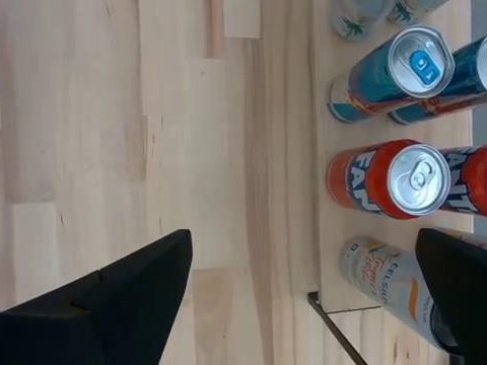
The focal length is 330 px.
Measured left/right from the fingertips, the blue can at [403, 74] sits 0.08 meters to the right.
The white can at [379, 268] lies to the gripper's right.
The side-to-side move that centers the gripper on the shorter red can at [389, 177] is 0.07 meters to the right.
To line the gripper up with the white can at [379, 268] in its own frame, it must move 0.12 meters down.
The approach-axis offset between the TCP and the blue can at [403, 74] is 0.15 meters.
Moving straight along its axis, the tool tip reaches the level of the white can at [379, 268] after 0.15 meters.
